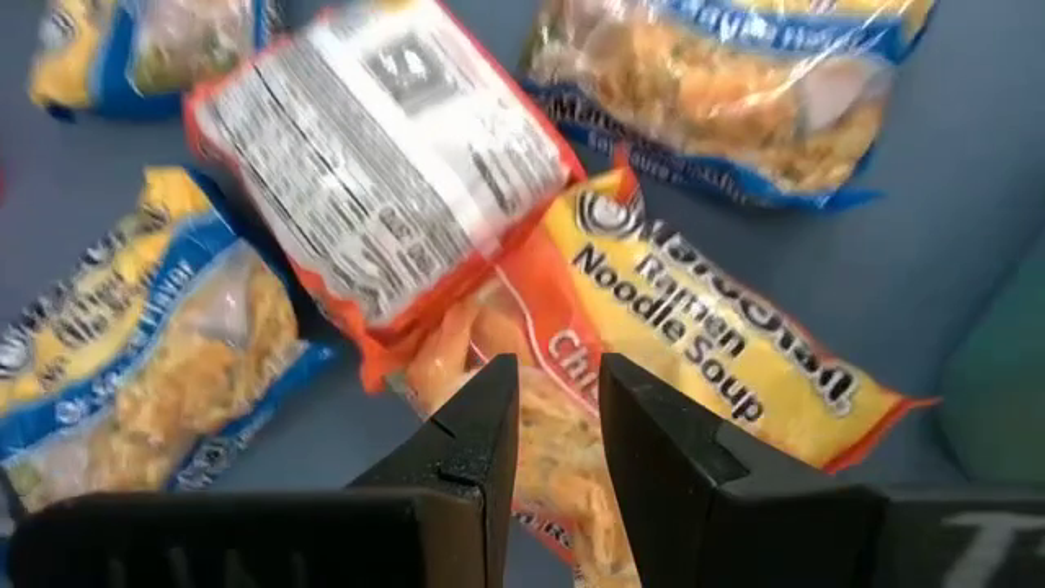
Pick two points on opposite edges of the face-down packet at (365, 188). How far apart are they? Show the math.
Actual size ~ 10.3 cm
Edges: (280, 246), (517, 88)
Size in pixels = sqrt((517 - 280)**2 + (246 - 88)**2) = 285 px
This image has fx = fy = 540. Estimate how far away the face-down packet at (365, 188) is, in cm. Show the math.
Distance = focal length * actual size / size in pixels = 540 * 10.3 / 285 = 19.5 cm
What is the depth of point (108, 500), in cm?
3.5
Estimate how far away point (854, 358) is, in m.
0.187
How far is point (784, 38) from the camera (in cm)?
18.4
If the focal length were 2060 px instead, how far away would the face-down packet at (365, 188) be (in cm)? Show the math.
Distance = focal length * actual size / size in pixels = 2060 * 10.3 / 285 = 74.4 cm
